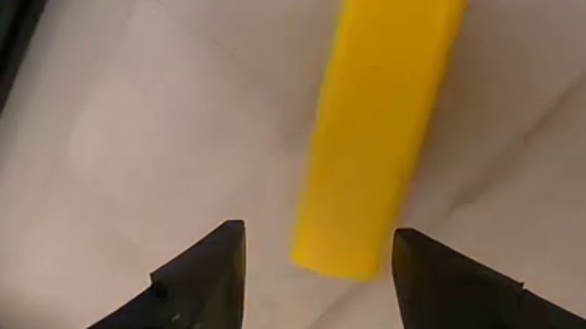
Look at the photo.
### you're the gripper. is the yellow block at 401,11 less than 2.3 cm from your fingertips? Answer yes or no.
no

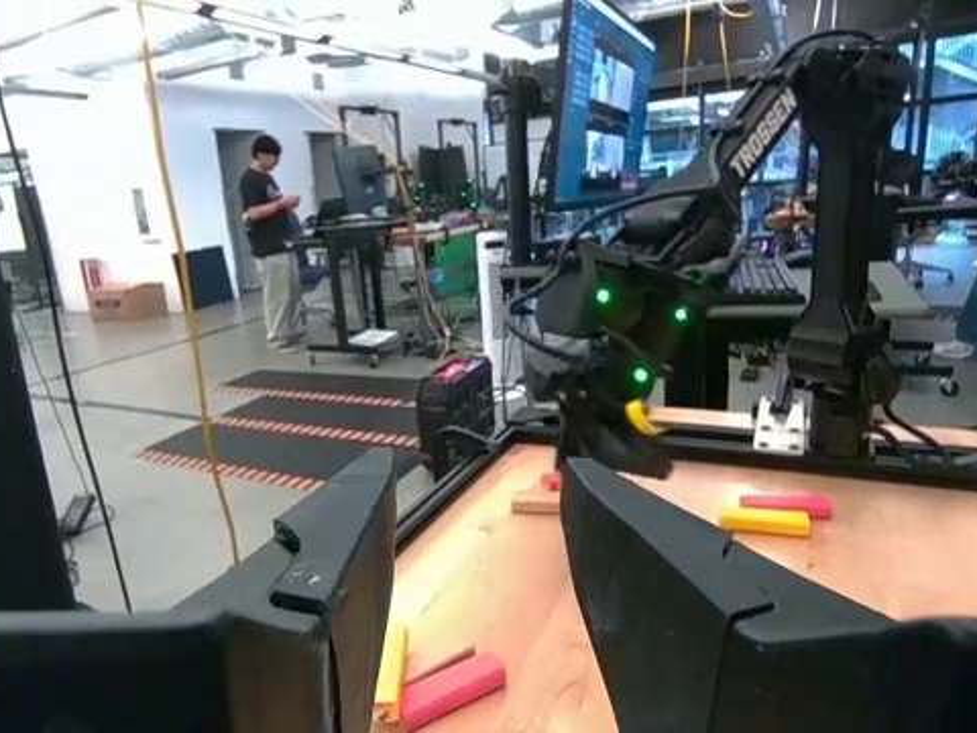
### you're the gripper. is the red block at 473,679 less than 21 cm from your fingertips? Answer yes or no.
no

